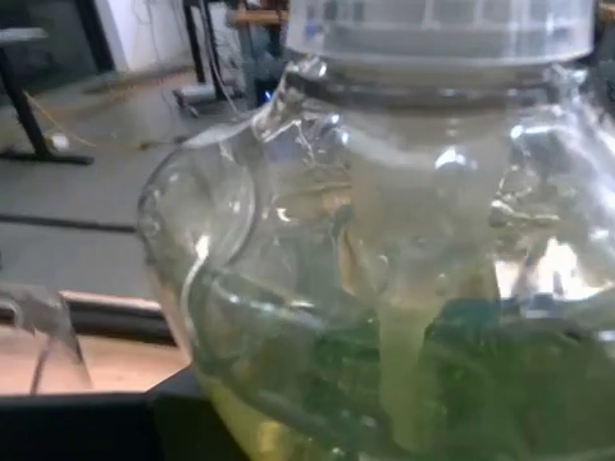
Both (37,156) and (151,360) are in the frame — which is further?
(37,156)

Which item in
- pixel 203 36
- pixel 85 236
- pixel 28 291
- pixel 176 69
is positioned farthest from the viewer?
pixel 176 69

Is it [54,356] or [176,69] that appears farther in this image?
[176,69]

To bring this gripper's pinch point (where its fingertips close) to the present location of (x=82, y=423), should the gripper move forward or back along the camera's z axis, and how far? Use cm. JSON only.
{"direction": "back", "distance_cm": 7.0}

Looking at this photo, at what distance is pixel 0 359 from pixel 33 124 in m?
3.119

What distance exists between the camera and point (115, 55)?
187.12 inches

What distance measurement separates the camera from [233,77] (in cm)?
380.9

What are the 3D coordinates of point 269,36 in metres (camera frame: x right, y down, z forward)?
(-0.265, -1.407, 3.047)

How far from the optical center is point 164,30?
4.454 metres

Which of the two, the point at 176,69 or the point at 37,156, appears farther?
the point at 176,69

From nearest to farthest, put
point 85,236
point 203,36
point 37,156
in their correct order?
point 85,236 → point 37,156 → point 203,36

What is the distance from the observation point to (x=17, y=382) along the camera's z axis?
1.008ft

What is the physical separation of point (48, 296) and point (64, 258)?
1.798 m

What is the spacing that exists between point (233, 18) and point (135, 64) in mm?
2376

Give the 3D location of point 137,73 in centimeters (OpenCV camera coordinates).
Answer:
(-183.3, -171.2, 472.4)

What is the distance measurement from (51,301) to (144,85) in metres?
4.716

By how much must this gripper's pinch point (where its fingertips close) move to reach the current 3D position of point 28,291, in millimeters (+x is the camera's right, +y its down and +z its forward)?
(-255, 33, 265)

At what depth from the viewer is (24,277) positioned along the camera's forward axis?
1.841 m

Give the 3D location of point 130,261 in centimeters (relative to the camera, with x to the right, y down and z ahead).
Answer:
(-76.7, 13.7, 189.9)

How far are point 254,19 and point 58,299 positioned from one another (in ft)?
9.094

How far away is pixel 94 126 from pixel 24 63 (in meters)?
1.014

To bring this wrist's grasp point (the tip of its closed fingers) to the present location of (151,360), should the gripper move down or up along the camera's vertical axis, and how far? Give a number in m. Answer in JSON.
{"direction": "down", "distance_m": 0.078}

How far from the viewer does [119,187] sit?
2.550 metres

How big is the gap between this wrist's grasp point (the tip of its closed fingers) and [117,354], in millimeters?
281

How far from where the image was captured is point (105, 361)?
318mm

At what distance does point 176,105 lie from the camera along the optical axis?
12.876ft

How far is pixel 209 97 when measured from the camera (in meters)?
3.751
